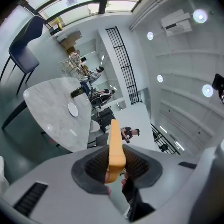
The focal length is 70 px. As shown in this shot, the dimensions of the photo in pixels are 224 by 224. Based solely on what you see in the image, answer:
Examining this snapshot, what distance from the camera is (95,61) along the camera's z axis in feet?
18.767

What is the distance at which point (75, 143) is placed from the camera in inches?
17.66

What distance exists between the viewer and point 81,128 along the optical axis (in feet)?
2.049

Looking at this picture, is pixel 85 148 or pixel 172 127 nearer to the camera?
pixel 85 148

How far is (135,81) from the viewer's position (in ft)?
14.905

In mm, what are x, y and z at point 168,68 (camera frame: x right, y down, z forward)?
(3877, -3060, 3221)

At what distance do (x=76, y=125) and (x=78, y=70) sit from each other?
2662 millimetres

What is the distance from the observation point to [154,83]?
15.178 ft

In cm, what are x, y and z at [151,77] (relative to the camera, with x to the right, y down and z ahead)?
(313.0, -275.6, 442.4)

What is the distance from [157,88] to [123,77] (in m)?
3.224

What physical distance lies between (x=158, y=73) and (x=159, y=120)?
196.11 inches

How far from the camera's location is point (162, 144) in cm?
398.2

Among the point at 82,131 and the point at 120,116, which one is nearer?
the point at 82,131

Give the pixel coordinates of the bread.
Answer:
(115, 145)

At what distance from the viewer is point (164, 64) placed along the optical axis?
3.367m

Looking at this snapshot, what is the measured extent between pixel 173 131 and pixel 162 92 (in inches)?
147.82

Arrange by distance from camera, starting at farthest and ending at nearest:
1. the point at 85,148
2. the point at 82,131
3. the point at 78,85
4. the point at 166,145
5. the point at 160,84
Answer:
1. the point at 160,84
2. the point at 166,145
3. the point at 78,85
4. the point at 82,131
5. the point at 85,148

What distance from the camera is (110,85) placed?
6.605m
